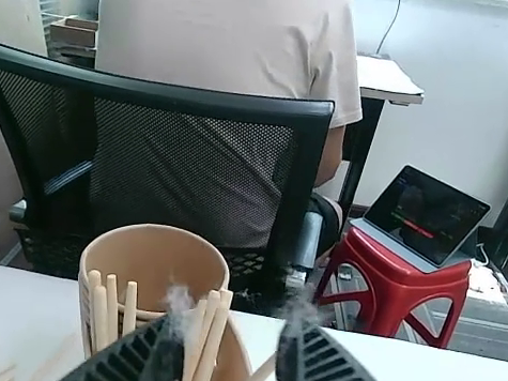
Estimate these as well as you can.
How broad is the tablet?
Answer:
From the image, the width of the tablet is estimated at 16.7 centimetres.
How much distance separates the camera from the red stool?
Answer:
From where the picture was taken, the red stool is about 113.8 centimetres away.
